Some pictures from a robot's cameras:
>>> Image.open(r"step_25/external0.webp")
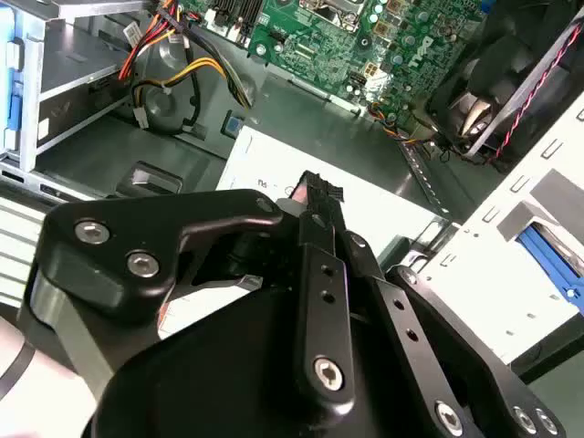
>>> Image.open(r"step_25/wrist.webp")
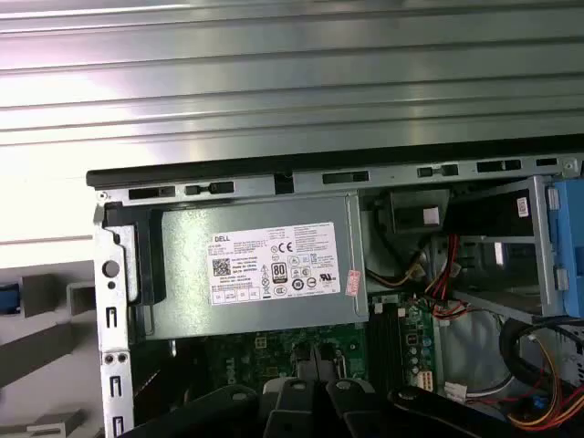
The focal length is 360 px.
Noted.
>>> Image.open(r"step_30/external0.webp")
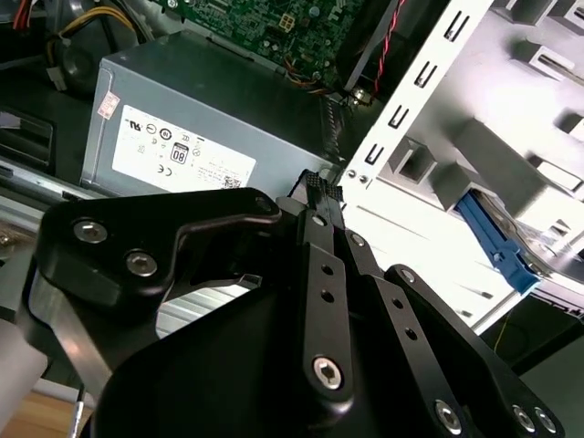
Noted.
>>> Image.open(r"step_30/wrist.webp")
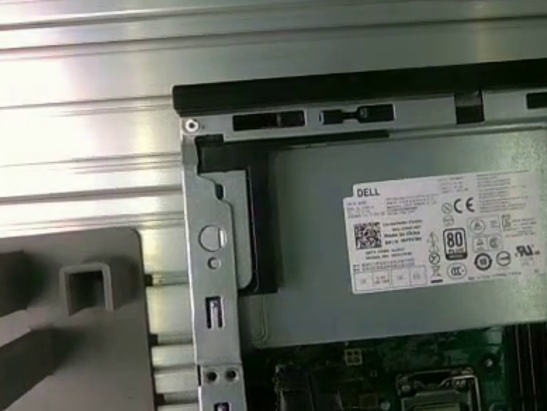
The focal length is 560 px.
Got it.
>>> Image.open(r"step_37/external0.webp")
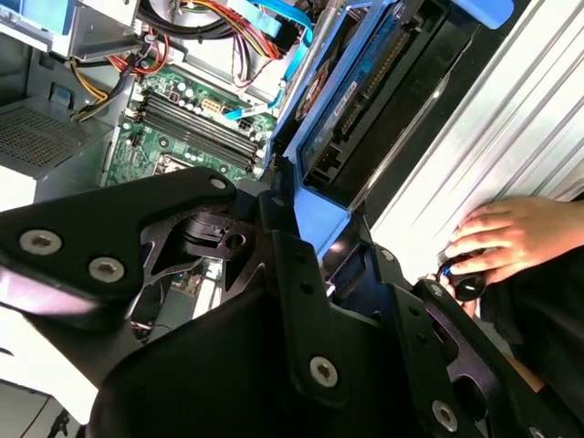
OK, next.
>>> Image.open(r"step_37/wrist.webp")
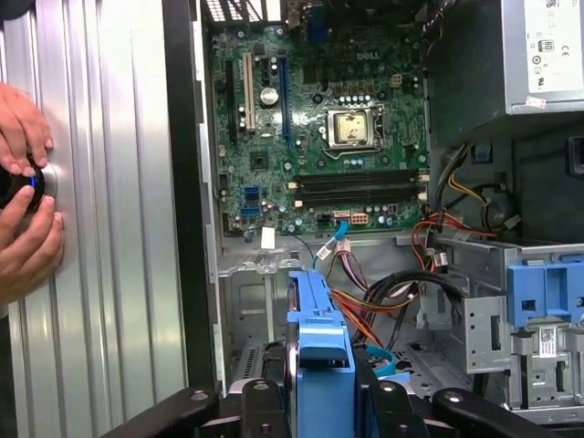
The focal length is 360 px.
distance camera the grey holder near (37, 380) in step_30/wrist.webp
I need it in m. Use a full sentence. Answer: The camera sees the grey holder near (37, 380) in step_30/wrist.webp at a depth of 0.345 metres.
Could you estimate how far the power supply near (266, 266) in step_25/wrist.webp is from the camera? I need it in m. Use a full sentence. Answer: Relative to the camera, the power supply near (266, 266) in step_25/wrist.webp sits at a depth of 0.216 metres.
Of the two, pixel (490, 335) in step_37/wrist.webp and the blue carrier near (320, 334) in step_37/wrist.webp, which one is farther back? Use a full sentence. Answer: Depth comparison of pixel (490, 335) in step_37/wrist.webp and the blue carrier near (320, 334) in step_37/wrist.webp: the farther is pixel (490, 335) in step_37/wrist.webp.
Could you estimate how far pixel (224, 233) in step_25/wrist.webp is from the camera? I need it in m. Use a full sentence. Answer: The range from the camera to pixel (224, 233) in step_25/wrist.webp is 0.216 metres.
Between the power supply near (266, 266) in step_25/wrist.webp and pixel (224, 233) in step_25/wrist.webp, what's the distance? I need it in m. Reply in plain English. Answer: Straight-line distance, the power supply near (266, 266) in step_25/wrist.webp to pixel (224, 233) in step_25/wrist.webp: 0.031 metres.
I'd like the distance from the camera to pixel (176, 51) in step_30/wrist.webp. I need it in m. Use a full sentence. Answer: In camera coordinates, pixel (176, 51) in step_30/wrist.webp has a depth of 0.374 metres.
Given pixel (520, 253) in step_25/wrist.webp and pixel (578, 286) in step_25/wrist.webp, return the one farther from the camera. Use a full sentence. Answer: Of pixel (520, 253) in step_25/wrist.webp and pixel (578, 286) in step_25/wrist.webp, the camera is farther from pixel (520, 253) in step_25/wrist.webp.
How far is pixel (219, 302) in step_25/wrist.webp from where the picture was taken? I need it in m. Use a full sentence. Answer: Pixel (219, 302) in step_25/wrist.webp has a depth from the camera of 0.215 metres.
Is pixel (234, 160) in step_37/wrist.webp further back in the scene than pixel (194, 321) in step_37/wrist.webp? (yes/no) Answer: yes
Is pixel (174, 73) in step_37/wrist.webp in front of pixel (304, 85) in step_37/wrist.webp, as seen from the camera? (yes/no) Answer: yes
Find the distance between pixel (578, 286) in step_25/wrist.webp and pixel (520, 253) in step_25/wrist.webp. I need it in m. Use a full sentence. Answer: The segment joining pixel (578, 286) in step_25/wrist.webp and pixel (520, 253) in step_25/wrist.webp has a length of 0.168 metres.
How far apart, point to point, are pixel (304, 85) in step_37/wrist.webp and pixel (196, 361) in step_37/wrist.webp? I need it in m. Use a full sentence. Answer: The actual distance between pixel (304, 85) in step_37/wrist.webp and pixel (196, 361) in step_37/wrist.webp is close to 0.313 metres.
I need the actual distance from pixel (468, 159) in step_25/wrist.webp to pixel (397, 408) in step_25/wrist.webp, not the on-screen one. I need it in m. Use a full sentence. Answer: The distance separating pixel (468, 159) in step_25/wrist.webp and pixel (397, 408) in step_25/wrist.webp is roughly 0.158 metres.
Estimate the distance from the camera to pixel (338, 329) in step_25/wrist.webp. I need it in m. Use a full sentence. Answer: In camera coordinates, pixel (338, 329) in step_25/wrist.webp has a depth of 0.355 metres.
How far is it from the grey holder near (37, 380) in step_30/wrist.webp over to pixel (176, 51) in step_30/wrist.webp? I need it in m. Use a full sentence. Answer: The 3D distance between the grey holder near (37, 380) in step_30/wrist.webp and pixel (176, 51) in step_30/wrist.webp comes to 0.229 metres.
